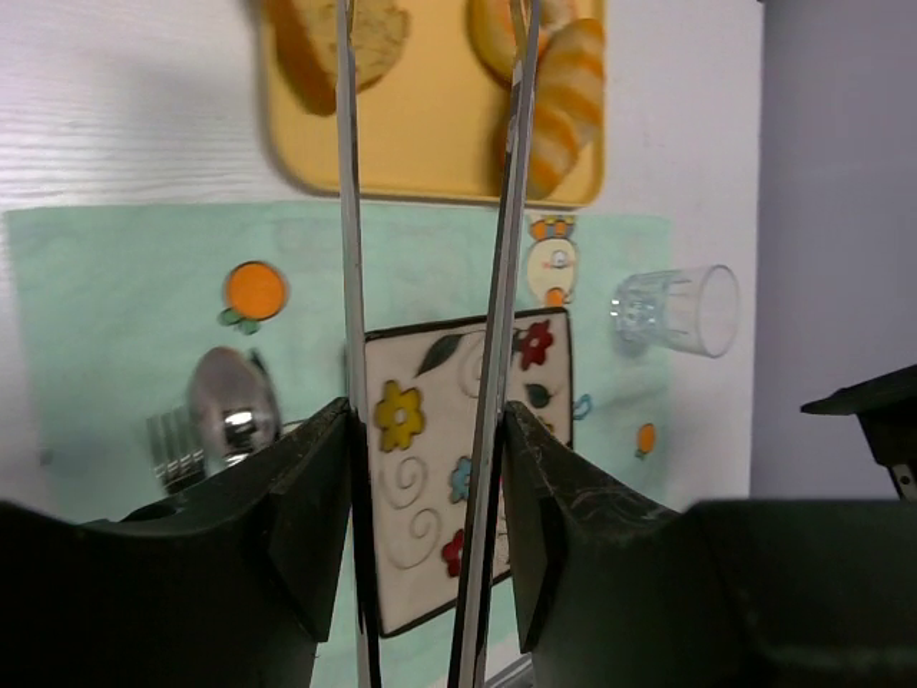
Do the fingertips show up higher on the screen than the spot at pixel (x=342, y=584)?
yes
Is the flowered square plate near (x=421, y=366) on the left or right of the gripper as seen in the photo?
left
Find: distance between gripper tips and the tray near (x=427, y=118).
roughly 11.5 inches
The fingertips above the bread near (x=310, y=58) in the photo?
no
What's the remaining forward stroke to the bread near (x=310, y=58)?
roughly 8.8 inches
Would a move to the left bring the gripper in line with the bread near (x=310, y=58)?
yes
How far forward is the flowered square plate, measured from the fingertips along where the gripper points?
roughly 6.0 inches
